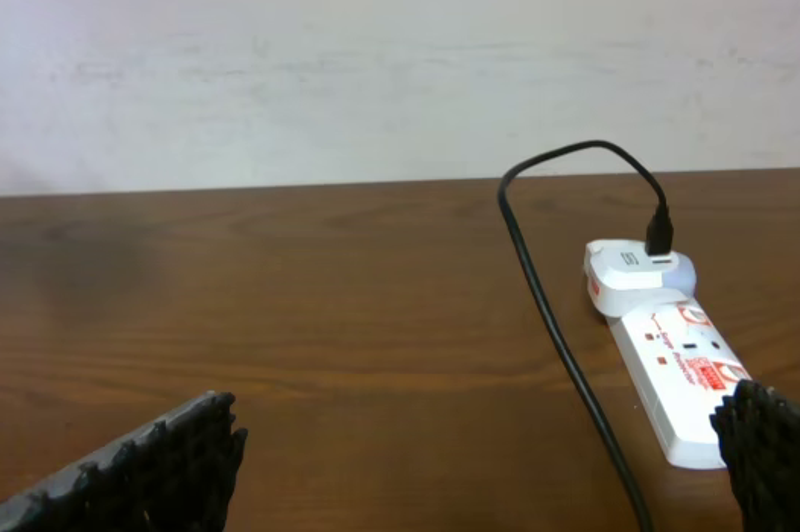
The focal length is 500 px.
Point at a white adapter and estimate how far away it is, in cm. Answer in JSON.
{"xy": [685, 365], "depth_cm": 30.0}
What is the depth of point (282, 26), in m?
0.53
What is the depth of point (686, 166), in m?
0.62
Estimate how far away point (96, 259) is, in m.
0.49
